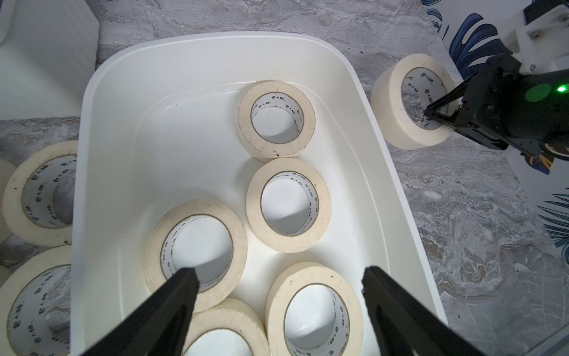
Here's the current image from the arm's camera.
> How far apart sideways are the gripper tips and the tape roll at <415, 82>, and in what direction? Report lengths in cm.
22.6 cm right.
> what sideways move puts the gripper in line with the shallow off-white plastic storage box at <163, 153>? Report lengths in cm.
16.9 cm left.
> How far should the end effector advance along its axis to be level with the tape roll at <415, 82>? Report lengths in cm.
29.2 cm.
